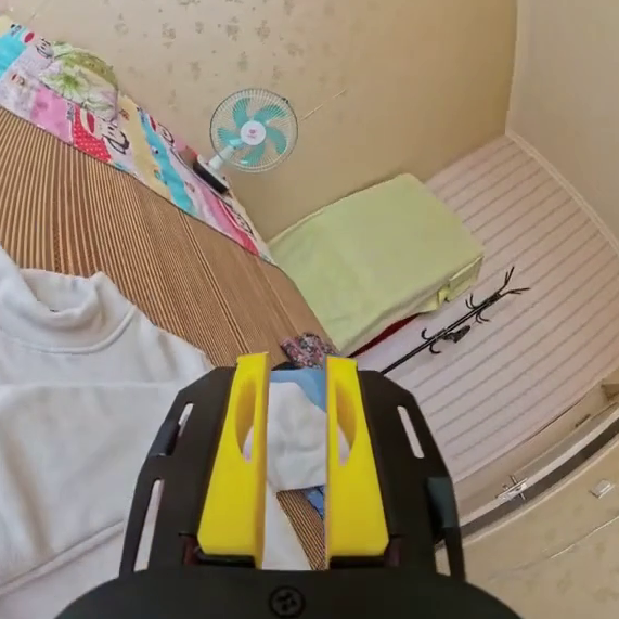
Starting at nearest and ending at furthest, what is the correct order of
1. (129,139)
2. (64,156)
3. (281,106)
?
(64,156) < (129,139) < (281,106)

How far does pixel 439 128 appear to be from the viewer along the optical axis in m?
1.77

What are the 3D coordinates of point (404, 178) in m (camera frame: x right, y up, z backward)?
(0.635, 0.897, -1.939)

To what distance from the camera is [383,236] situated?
1.85 m

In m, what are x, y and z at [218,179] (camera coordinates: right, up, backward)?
(-0.357, 0.531, -1.157)

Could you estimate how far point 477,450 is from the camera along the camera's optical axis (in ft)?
5.92

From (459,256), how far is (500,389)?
0.96 m

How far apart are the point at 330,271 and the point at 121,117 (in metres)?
1.36

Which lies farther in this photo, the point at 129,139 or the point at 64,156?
the point at 129,139

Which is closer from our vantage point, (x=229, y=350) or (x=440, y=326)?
(x=229, y=350)

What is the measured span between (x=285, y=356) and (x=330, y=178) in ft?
4.53

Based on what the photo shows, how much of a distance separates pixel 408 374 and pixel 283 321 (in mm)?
1469

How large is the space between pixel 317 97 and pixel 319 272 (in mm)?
985

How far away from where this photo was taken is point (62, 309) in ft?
0.82

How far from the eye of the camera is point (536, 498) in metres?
1.04

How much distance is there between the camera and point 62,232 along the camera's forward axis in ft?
1.08

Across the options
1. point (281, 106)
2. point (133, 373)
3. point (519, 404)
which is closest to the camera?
point (133, 373)

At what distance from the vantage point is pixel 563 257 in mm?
1803

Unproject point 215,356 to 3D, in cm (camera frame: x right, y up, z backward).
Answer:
(-15.4, -7.3, -48.1)

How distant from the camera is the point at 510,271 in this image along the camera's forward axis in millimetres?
1928

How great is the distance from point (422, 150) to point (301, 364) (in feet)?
6.08

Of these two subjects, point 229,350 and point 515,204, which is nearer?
point 229,350

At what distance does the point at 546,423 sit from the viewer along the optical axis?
5.420 feet
